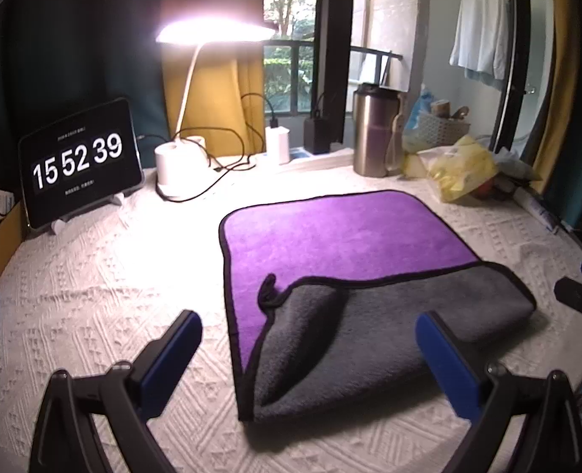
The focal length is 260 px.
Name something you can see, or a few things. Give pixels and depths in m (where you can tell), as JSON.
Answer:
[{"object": "white textured cloth", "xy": [97, 289], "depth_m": 0.224}, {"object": "lit desk lamp", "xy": [182, 166], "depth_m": 0.394}, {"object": "tablet clock", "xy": [81, 166]}]

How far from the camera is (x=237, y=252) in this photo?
0.28 metres

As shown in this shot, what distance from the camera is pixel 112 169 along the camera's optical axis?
1.195 feet

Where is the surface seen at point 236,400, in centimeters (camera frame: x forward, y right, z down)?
(15.5, -4.1, 11.6)

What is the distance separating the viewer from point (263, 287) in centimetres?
23.2

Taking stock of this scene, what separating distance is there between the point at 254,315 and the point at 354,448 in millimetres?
135

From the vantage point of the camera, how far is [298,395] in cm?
14.6

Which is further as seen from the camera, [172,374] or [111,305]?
[111,305]

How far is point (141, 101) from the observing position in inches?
14.66

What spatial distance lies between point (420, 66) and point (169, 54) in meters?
2.24

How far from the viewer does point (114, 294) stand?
0.22 m

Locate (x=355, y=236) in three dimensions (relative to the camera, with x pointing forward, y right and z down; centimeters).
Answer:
(30.0, 7.6, 0.0)

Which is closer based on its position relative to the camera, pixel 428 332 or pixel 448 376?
pixel 448 376

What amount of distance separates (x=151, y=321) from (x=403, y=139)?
53.3 cm

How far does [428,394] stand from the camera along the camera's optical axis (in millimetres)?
150

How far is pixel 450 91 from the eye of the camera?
6.042 ft

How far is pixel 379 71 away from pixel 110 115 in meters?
2.26

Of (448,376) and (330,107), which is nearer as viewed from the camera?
(448,376)
